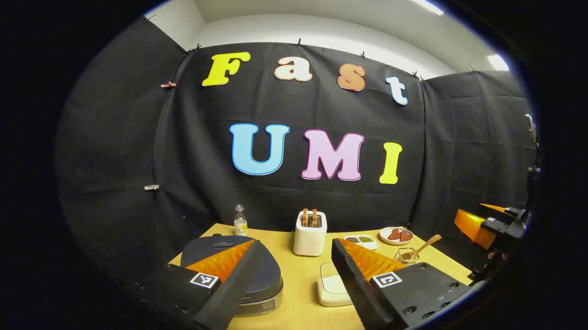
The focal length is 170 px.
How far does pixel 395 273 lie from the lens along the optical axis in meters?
0.06

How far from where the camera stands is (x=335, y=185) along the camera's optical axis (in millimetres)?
865

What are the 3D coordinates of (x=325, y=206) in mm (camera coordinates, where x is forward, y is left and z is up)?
(863, -176, -263)

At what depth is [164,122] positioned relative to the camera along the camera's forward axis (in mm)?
790

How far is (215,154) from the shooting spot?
848mm

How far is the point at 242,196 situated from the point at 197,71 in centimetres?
103.6

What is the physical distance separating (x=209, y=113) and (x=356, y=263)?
1040 mm

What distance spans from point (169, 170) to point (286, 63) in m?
1.06

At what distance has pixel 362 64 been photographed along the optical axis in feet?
2.79

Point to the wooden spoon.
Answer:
(425, 245)

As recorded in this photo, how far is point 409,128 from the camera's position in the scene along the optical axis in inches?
33.49

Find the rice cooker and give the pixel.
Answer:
[256,265]

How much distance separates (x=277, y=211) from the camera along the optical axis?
0.85 m

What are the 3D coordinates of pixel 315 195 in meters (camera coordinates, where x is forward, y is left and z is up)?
(0.863, -0.117, -0.188)

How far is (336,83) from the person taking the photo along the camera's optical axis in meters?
0.86

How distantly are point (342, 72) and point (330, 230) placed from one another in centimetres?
111.1
